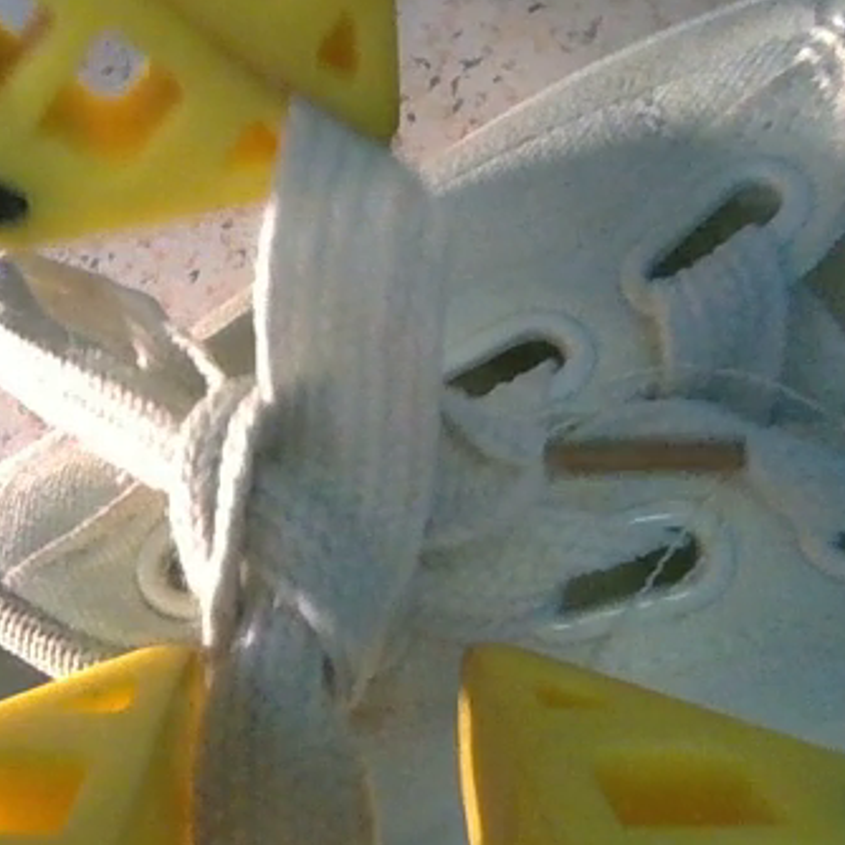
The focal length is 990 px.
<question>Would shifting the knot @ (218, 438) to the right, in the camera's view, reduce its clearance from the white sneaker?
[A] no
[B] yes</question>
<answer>[B]</answer>
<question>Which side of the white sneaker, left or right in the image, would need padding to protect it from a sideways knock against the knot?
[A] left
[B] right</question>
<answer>[A]</answer>
